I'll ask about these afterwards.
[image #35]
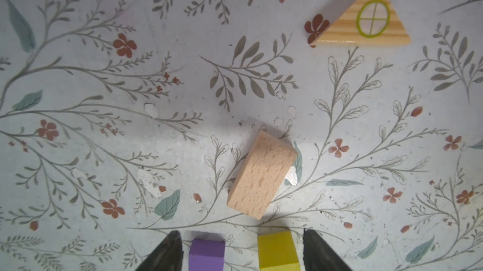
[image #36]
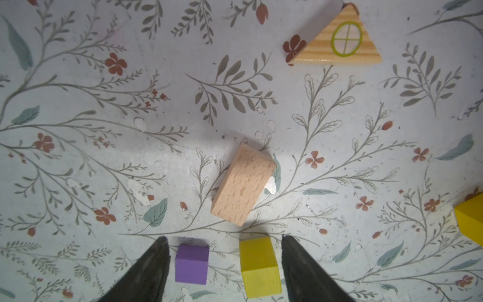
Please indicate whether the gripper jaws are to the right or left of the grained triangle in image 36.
Left.
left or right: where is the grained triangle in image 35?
Right.
